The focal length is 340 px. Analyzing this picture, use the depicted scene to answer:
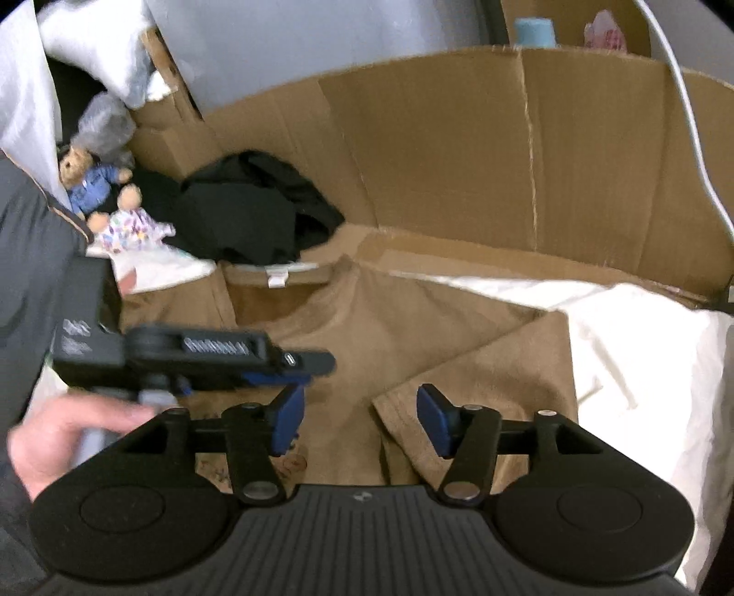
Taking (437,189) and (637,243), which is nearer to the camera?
(637,243)

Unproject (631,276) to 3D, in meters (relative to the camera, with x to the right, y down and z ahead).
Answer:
(0.275, -0.034, 0.273)

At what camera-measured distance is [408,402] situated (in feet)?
0.821

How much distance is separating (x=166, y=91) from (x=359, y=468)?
0.669 meters

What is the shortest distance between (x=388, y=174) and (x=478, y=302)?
192 millimetres

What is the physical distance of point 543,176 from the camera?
267 mm

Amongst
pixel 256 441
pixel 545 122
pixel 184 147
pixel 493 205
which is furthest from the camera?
pixel 184 147

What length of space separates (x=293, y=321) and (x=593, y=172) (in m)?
0.319

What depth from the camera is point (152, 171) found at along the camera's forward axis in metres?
0.649

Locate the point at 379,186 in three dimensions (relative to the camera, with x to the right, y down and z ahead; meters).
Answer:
(0.015, -0.152, 0.402)

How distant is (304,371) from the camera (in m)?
0.230

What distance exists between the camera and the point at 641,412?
0.178 metres

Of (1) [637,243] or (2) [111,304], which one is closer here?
(2) [111,304]

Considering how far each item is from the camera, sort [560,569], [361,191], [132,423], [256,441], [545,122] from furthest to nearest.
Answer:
[361,191] > [545,122] > [132,423] > [256,441] > [560,569]

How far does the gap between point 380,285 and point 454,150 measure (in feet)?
0.512

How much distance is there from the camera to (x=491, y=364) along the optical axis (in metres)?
0.244

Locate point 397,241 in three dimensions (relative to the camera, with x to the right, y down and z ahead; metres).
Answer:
(0.038, -0.087, 0.426)

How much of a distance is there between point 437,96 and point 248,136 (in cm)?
33.1

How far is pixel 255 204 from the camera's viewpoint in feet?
1.434

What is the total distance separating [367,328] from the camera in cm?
31.0

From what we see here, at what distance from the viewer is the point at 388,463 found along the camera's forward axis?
0.738 feet

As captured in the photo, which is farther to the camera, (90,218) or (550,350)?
(90,218)

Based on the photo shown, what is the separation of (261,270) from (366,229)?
6.13 inches
